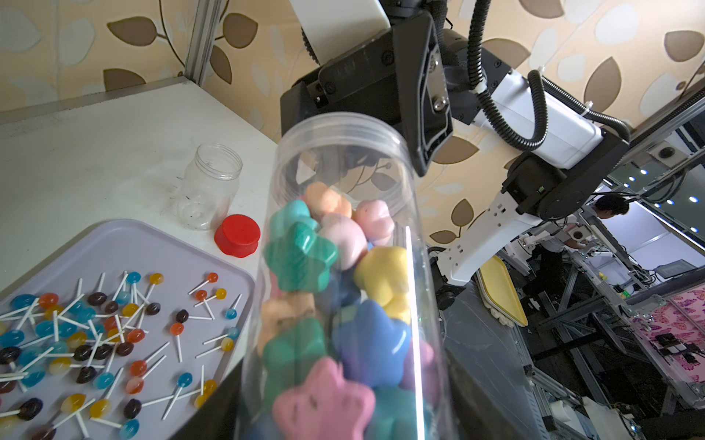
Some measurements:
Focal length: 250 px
* **the jar at pixel (211, 182) left or right of hand:** left
* **distance from fingertips to the red lid (cm):** 38
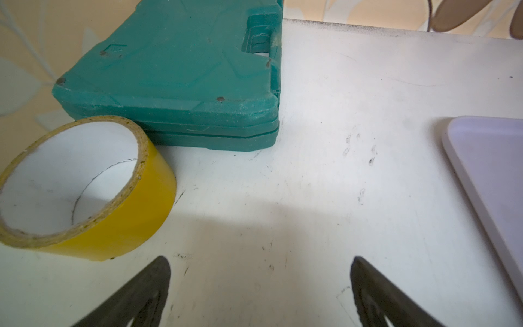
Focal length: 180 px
* **the lilac tray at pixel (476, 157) left or right of hand:** right
* **distance from fingertips to the yellow tape roll (cm):** 17
